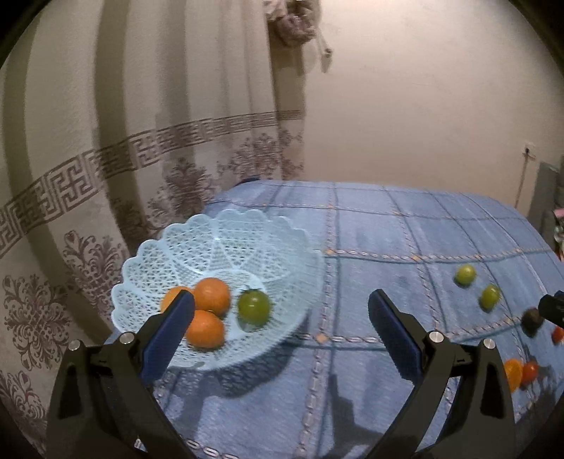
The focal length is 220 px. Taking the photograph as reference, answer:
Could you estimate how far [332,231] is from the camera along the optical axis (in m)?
0.323

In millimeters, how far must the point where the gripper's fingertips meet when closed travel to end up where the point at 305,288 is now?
66

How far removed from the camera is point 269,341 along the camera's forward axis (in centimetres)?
14.4

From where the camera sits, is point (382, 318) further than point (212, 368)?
No

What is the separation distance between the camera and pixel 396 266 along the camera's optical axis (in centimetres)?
25.3

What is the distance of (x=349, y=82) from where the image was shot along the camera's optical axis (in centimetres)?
85.2

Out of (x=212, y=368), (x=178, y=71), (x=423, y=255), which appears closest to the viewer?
(x=212, y=368)

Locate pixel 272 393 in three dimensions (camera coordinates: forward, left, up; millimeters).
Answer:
(139, 6, -129)

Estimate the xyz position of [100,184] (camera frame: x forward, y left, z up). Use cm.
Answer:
(17.9, 20.4, 5.4)

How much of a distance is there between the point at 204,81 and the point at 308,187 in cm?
33.3

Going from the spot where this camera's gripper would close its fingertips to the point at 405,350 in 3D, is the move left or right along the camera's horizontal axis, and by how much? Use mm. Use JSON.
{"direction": "right", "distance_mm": 49}

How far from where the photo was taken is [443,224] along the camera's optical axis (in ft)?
1.055

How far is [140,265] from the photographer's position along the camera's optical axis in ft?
0.715

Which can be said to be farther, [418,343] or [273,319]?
[273,319]

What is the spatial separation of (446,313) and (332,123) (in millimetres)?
1037

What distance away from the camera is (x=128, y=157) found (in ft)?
0.772

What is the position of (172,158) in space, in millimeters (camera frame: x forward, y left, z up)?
(381, 216, 148)

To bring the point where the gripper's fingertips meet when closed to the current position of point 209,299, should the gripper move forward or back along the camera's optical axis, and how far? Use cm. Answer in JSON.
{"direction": "forward", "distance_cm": 5.9}

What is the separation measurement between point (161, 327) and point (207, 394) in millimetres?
116

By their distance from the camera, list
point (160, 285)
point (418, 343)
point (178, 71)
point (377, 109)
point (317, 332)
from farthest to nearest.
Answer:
point (377, 109) > point (178, 71) > point (160, 285) > point (317, 332) > point (418, 343)

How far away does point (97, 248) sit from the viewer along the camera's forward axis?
0.584 feet

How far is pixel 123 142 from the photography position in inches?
8.87

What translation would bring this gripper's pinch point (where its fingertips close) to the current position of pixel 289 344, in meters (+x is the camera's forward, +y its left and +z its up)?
(0.049, -0.009, -0.068)

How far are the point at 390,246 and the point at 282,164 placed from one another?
0.906m

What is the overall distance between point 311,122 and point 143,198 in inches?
38.52

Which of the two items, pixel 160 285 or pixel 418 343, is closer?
pixel 418 343

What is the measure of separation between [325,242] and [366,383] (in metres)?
0.200
